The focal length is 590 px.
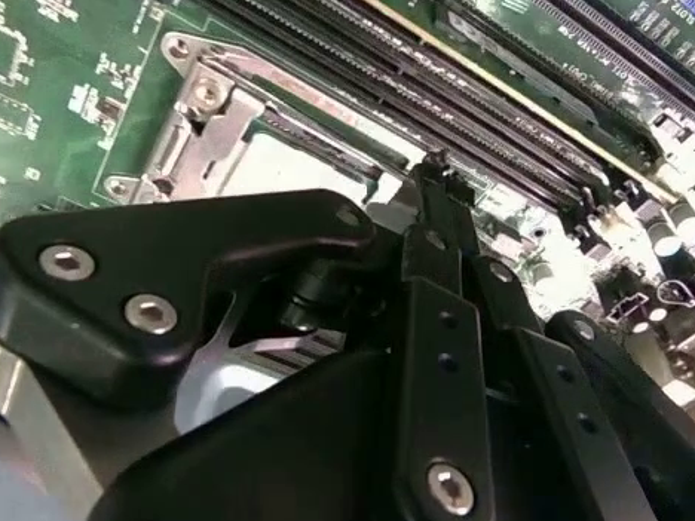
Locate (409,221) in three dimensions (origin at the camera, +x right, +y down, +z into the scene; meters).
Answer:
(0.014, -0.009, 0.131)

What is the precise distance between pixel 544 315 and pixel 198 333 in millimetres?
173

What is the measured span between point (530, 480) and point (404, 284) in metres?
0.036

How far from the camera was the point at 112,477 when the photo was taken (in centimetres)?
6.6

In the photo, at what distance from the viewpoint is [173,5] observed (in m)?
0.154

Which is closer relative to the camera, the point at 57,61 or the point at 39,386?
the point at 39,386

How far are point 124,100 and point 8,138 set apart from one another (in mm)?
43

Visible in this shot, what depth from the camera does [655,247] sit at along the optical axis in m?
0.186

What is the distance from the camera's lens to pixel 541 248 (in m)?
0.199

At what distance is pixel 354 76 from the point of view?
15.8cm

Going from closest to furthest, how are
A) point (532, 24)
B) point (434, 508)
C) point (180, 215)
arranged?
point (434, 508), point (180, 215), point (532, 24)

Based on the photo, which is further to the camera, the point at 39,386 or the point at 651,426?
the point at 651,426

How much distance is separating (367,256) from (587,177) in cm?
9.7

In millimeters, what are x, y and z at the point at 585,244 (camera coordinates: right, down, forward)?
(73, -5, 176)

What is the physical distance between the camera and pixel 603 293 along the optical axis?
20.9 centimetres

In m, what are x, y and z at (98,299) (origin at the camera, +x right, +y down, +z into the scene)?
(-0.029, 0.005, 0.072)

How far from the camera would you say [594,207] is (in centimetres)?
17.2

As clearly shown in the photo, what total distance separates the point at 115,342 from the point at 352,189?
12.0cm

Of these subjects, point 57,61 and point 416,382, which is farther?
point 57,61

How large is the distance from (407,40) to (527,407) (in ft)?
0.336

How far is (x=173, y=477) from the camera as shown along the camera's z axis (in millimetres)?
61

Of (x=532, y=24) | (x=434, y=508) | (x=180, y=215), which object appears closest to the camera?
(x=434, y=508)

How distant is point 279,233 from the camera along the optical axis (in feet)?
0.322
